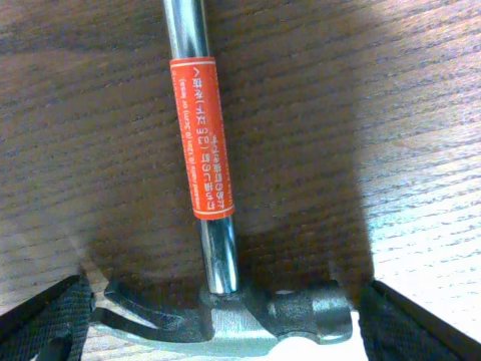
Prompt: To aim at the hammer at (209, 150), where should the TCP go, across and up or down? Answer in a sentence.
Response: In the wrist camera view, aligning the jaws with the hammer at (209, 150) takes a move of 0.3 cm left and 4.6 cm up.

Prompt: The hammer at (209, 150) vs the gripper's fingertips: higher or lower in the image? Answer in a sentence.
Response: The hammer at (209, 150) is higher in the image.

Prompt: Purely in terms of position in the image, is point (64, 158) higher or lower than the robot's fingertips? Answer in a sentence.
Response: In the image, point (64, 158) appears higher than the robot's fingertips.

